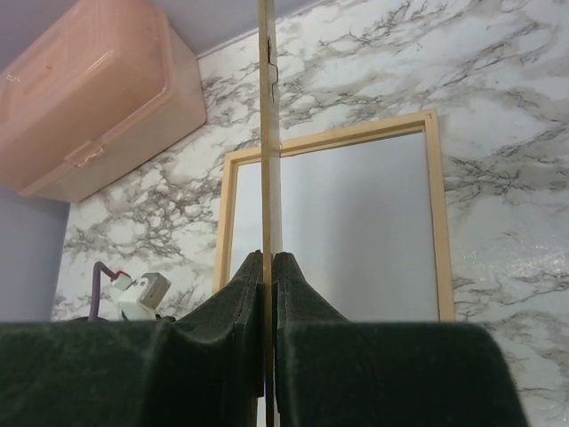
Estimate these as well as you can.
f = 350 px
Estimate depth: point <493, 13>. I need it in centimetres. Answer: That's 46.4 cm.
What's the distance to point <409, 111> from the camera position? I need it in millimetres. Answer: Maybe 484 mm.
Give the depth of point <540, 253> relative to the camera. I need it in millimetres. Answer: Close to 371 mm.
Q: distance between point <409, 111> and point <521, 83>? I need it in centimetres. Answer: About 13.4 cm.
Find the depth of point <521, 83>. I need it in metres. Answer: I'd say 0.425 m.
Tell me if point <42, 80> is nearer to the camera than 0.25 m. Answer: No.
